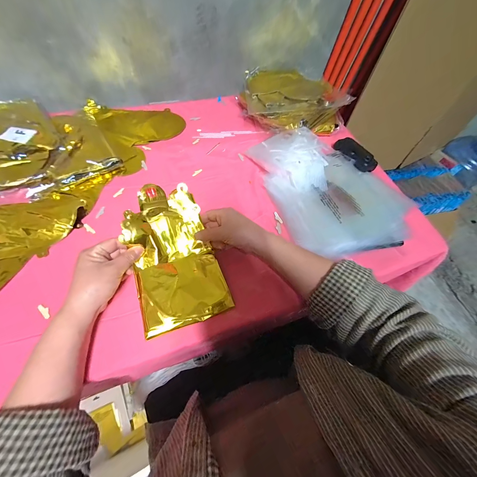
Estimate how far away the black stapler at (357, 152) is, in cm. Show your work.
Edge pixels: (338, 139), (374, 170)
Actual size: about 11.2 cm
Size in pixels = sqrt((374 - 338)^2 + (170 - 139)^2) = 48 px
Focal length: about 220 px
Distance = focal length * actual size / size in pixels = 220 * 11.2 / 48 = 51.3 cm
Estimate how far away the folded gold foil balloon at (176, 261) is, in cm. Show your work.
Edge pixels: (144, 185), (191, 324)
Actual size: about 23.0 cm
Size in pixels = sqrt((191 - 144)^2 + (324 - 185)^2) = 147 px
Distance = focal length * actual size / size in pixels = 220 * 23.0 / 147 = 34.4 cm
